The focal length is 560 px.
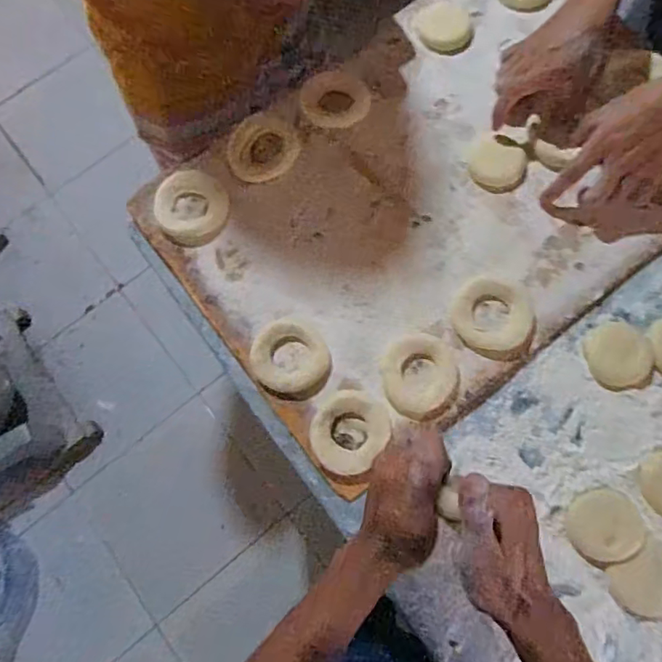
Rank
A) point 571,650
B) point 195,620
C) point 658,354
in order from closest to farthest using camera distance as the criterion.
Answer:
point 571,650, point 658,354, point 195,620

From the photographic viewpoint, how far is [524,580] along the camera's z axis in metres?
0.377

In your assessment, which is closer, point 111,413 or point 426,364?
point 426,364

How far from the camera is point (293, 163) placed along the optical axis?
2.090 ft

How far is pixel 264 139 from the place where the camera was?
25.33 inches

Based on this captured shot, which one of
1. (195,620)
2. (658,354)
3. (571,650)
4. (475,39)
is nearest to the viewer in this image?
(571,650)

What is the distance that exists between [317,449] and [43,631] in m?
1.350

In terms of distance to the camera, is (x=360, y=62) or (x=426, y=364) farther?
(x=360, y=62)

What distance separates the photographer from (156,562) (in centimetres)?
151.0

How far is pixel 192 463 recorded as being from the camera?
1545mm

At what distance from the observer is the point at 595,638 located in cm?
48.7

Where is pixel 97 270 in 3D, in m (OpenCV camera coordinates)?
(-0.708, -0.186, 1.751)

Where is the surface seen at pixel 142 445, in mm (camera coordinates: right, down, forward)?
(-505, 309, 1549)

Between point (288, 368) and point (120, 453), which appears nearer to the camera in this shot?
point (288, 368)

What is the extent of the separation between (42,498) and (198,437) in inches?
15.87

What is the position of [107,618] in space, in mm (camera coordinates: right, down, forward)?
(-574, 744, 1502)

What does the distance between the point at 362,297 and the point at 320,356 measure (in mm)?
77

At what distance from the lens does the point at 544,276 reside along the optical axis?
22.28 inches

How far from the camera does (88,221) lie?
175.3 cm

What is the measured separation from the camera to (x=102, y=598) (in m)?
1.514

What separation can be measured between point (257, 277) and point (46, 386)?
1.104 metres

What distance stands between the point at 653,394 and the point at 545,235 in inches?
7.68

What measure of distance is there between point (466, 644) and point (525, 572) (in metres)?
0.162
